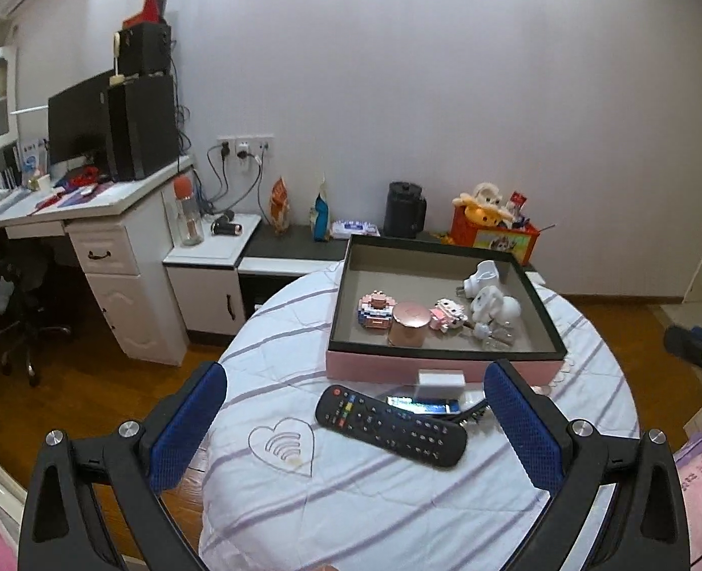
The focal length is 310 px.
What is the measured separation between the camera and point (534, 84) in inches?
36.99

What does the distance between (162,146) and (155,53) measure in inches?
14.77

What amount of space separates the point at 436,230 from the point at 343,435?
1.214 metres

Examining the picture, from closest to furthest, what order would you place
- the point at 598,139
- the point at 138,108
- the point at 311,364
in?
the point at 311,364
the point at 138,108
the point at 598,139

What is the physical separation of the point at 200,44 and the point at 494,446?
147.9cm

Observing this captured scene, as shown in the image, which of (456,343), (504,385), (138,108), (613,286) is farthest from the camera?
(613,286)

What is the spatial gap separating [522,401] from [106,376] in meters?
1.534

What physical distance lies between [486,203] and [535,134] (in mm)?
479

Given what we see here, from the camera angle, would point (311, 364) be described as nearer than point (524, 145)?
Yes

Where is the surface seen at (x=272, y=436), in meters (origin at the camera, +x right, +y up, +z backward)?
(-0.076, -0.147, -0.272)

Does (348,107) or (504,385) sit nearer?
(504,385)

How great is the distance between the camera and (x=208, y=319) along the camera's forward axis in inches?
46.15

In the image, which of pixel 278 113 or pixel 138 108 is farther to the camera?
pixel 278 113

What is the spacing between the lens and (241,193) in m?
1.256

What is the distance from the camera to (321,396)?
30.2 cm

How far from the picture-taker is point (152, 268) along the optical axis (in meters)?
0.940

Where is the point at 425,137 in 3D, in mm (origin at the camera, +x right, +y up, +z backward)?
(298, 589, -1119)

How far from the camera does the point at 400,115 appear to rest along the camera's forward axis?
3.520 feet

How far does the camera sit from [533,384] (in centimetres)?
32.5

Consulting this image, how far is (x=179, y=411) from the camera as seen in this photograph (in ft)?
0.247

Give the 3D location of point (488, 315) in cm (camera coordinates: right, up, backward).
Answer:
(18.2, -4.1, -38.5)

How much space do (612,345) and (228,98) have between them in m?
2.332

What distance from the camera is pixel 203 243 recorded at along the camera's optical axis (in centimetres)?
108.9
